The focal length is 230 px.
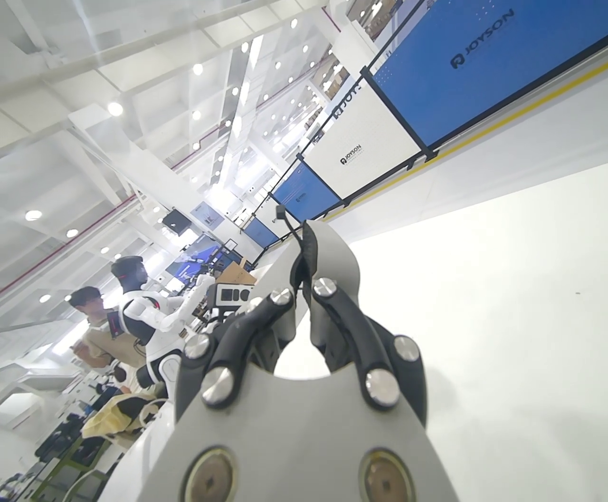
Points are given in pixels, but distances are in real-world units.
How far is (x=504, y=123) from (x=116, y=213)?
8325mm

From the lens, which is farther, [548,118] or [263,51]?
[263,51]

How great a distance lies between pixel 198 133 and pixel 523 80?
7.581 meters

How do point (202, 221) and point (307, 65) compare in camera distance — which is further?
point (307, 65)

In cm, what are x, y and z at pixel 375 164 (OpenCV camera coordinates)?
(85.4, -94.6, 268.2)

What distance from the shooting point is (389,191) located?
248.9 cm

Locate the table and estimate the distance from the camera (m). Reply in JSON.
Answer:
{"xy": [476, 284], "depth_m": 0.337}

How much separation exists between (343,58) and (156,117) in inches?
243.60

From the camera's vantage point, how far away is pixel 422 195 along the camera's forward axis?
1919 mm

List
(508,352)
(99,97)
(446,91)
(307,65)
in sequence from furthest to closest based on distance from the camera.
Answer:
(307,65), (99,97), (446,91), (508,352)

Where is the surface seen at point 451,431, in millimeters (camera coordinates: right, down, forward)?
(163, 218, 243)

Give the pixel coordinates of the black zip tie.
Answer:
(287,222)

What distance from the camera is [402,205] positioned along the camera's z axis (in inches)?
81.50

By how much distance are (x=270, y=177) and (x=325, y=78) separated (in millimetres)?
3938

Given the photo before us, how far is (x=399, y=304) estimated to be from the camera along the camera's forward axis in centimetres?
42.6

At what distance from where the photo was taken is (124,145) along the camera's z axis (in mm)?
4920

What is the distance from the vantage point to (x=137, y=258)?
1.582 meters

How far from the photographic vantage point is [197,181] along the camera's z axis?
712.4cm

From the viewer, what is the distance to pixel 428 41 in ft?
5.543
